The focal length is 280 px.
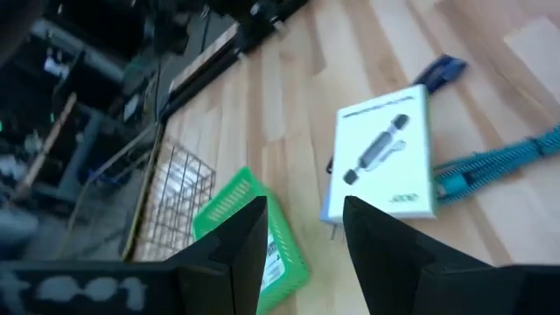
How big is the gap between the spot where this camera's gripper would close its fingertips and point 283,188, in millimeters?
264

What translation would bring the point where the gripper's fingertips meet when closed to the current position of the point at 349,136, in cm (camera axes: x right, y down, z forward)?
(5.5, -4.2, 16.2)

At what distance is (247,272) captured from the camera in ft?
0.225

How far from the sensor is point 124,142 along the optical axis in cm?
353.3

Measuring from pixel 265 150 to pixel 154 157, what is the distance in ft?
1.331

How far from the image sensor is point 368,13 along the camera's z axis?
415 millimetres

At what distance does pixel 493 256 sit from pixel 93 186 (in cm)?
394.8

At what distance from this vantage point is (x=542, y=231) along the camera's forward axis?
0.630ft

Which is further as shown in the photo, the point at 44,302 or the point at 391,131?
the point at 391,131

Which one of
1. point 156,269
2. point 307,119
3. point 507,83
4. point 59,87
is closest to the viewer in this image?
point 156,269

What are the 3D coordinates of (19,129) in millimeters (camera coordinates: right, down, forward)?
(-2894, -347, 3097)

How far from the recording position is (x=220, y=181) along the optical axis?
479 mm

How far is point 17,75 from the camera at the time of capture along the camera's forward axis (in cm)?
322.3

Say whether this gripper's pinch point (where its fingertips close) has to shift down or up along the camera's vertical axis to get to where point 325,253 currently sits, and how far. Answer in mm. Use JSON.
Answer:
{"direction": "down", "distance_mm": 77}

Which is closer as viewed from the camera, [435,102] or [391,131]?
[391,131]

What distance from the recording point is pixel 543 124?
0.217m

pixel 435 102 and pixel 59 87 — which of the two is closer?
pixel 435 102

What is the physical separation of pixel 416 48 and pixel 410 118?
0.143 m

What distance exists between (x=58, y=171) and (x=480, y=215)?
380.8cm

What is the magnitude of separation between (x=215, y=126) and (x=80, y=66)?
4.217 m

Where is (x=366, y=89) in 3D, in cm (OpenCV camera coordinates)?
(10.6, -8.9, 35.5)

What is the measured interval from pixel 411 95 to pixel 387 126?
34 mm

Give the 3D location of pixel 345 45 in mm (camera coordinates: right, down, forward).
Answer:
(94, -170, 419)

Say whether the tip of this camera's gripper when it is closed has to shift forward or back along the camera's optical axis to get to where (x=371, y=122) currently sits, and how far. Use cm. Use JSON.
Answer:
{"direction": "forward", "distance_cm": 15.1}

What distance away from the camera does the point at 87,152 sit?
10.567 ft

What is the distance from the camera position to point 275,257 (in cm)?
32.5

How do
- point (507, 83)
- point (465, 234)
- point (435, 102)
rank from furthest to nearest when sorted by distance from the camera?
point (435, 102), point (507, 83), point (465, 234)
